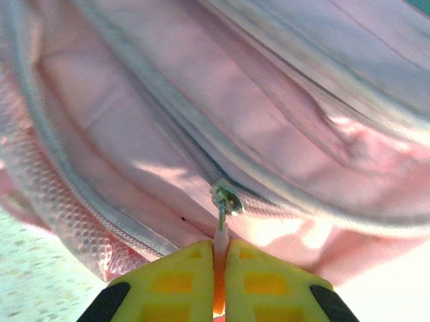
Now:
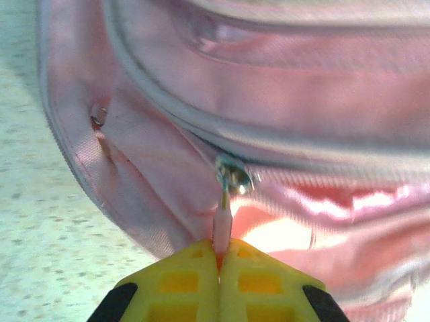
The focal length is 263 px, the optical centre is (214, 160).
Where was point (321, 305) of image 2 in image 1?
on the gripper
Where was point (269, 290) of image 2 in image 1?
on the gripper
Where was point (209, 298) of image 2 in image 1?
on the gripper
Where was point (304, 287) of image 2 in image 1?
on the gripper
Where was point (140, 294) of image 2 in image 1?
on the gripper
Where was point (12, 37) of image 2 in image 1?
out of view
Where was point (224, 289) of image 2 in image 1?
on the gripper
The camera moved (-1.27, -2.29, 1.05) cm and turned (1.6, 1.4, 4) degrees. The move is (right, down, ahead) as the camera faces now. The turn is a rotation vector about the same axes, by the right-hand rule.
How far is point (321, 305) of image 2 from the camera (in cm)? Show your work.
Same point in image 1: it moves with the camera, so can't triangulate
Estimated depth ≈ 5.5 cm
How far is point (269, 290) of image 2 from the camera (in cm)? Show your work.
Same point in image 1: it moves with the camera, so can't triangulate
Estimated depth ≈ 7.0 cm
